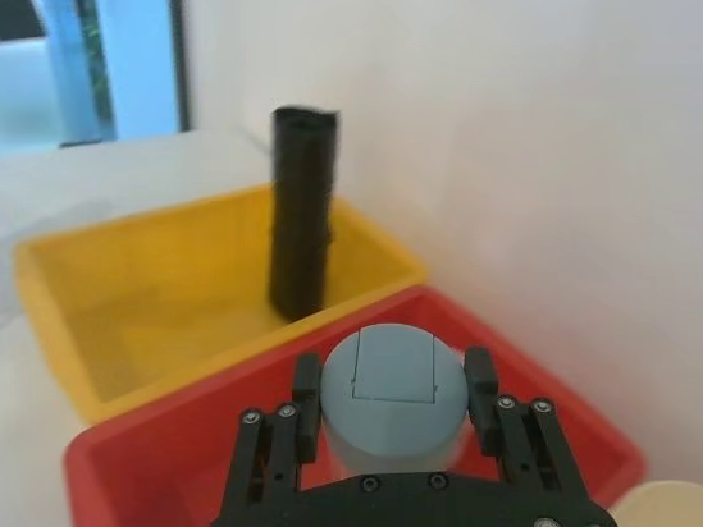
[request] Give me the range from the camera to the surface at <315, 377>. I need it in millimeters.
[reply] 160 mm
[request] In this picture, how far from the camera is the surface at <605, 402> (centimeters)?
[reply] 33.4 cm
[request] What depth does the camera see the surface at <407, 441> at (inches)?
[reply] 5.8 in
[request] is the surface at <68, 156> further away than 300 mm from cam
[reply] Yes
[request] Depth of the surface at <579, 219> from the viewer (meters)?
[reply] 0.316 m
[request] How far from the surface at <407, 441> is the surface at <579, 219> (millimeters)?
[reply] 228 mm
